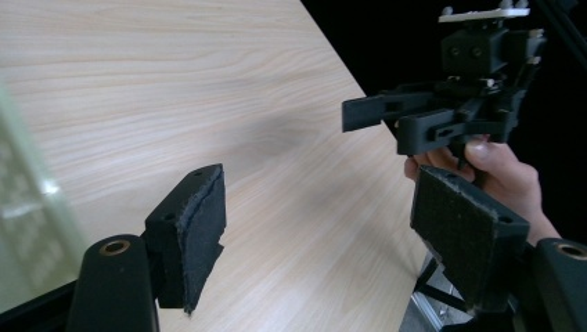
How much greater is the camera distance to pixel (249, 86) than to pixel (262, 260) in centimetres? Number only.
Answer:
9.6
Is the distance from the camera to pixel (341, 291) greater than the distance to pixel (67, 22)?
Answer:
yes
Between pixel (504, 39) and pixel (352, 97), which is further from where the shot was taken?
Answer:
pixel (352, 97)
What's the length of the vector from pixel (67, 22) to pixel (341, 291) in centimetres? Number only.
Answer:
33.5
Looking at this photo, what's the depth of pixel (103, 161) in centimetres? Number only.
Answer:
20.8
